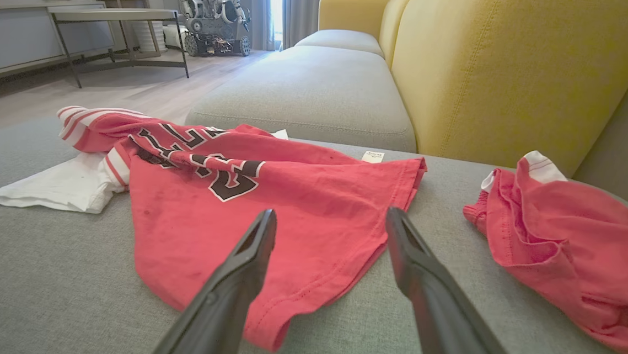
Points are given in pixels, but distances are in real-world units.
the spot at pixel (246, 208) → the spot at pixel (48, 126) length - 43.5 cm
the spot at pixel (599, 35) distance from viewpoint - 39.7 cm
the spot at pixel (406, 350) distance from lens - 16.1 cm
